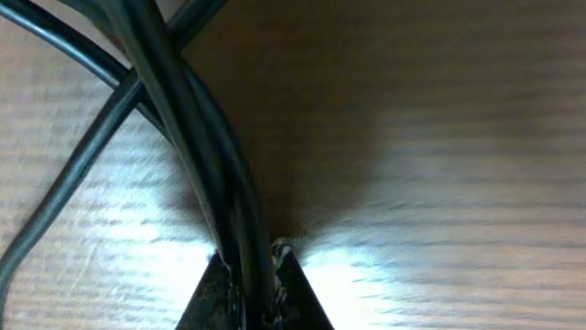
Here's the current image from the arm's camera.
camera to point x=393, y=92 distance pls roughly 8.1 centimeters
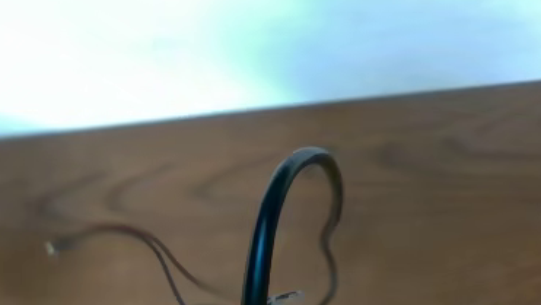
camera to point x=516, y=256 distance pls roughly 50.9 centimeters
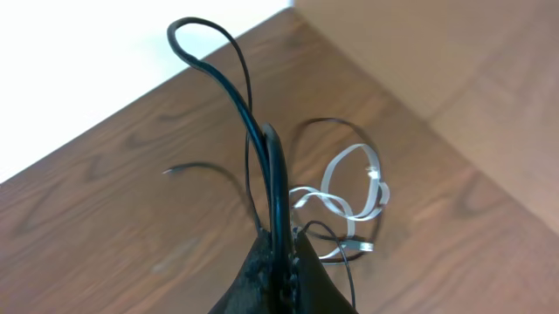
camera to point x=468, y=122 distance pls roughly 47.4 centimeters
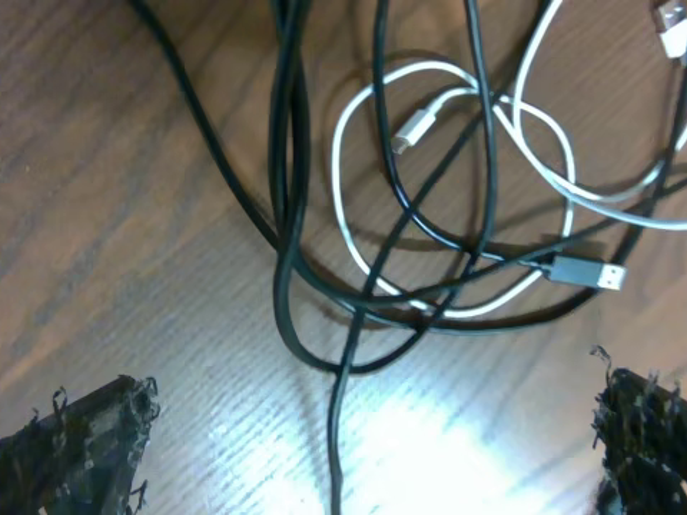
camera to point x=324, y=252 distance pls roughly 21.5 centimeters
